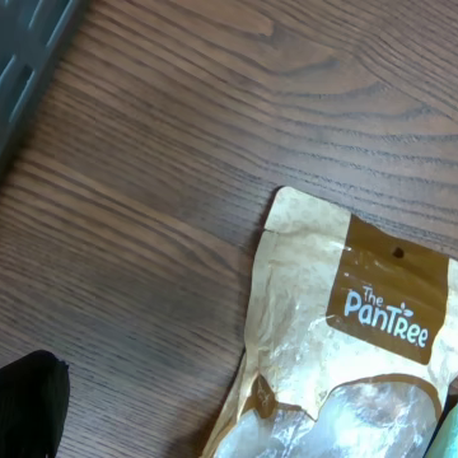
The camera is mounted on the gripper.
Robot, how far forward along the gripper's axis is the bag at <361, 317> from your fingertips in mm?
102
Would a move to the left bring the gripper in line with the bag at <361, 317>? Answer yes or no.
No
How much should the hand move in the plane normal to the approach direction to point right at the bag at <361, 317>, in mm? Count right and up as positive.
54, -62
